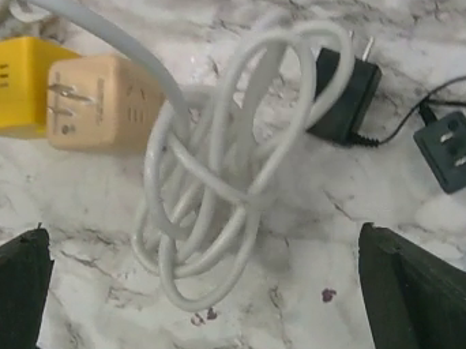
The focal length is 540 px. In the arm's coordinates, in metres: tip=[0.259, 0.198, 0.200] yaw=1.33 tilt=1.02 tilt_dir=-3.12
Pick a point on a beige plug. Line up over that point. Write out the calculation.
Beige plug: at (104, 98)
Going straight down, the gripper lands at: (342, 229)
Error right in the picture ≈ -0.126 m
Error up in the picture ≈ 0.080 m
Picture right, in the arm's axes = (cos(yaw), sin(yaw)) = (cos(1.33), sin(1.33)) = (0.238, 0.971)
Picture up, in the arm's axes = (-sin(yaw), cos(yaw)) = (-0.971, 0.238)
Move = error right × picture right + error up × picture up = -0.126 × (0.238, 0.971) + 0.080 × (-0.971, 0.238) = (-0.108, -0.103) m
Goal = tip + move = (0.259, 0.198) + (-0.108, -0.103) = (0.151, 0.095) m
Distance to move = √((-0.108)² + (-0.103)²) = 0.149 m
Lined up already (within 0.02 m)? 0.149 ≥ 0.02, so no
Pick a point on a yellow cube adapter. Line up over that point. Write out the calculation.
Yellow cube adapter: at (7, 89)
Going straight down, the gripper lands at: (342, 229)
Error right in the picture ≈ -0.204 m
Error up in the picture ≈ 0.095 m
Picture right, in the arm's axes = (cos(yaw), sin(yaw)) = (cos(1.33), sin(1.33)) = (0.238, 0.971)
Picture up, in the arm's axes = (-sin(yaw), cos(yaw)) = (-0.971, 0.238)
Move = error right × picture right + error up × picture up = -0.204 × (0.238, 0.971) + 0.095 × (-0.971, 0.238) = (-0.141, -0.175) m
Goal = tip + move = (0.259, 0.198) + (-0.141, -0.175) = (0.118, 0.023) m
Distance to move = √((-0.141)² + (-0.175)²) = 0.225 m
Lined up already (within 0.02 m)? 0.225 ≥ 0.02, so no
